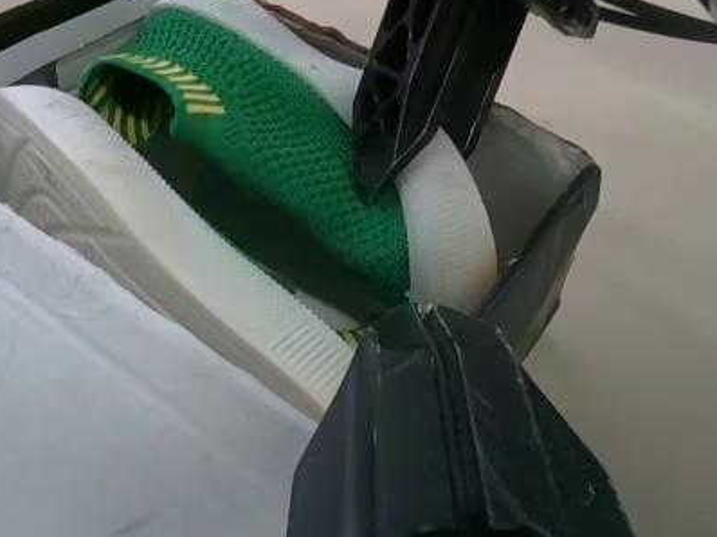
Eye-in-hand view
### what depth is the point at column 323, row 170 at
about 0.198 meters

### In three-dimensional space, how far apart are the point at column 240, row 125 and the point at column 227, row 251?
about 0.050 meters

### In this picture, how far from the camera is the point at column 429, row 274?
about 0.193 meters

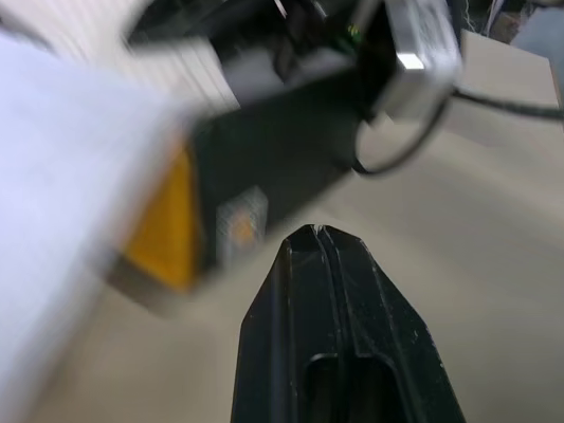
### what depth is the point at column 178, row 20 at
about 0.163 meters

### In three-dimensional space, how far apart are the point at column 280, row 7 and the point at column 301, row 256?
about 0.137 meters

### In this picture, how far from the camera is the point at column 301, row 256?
about 0.078 meters

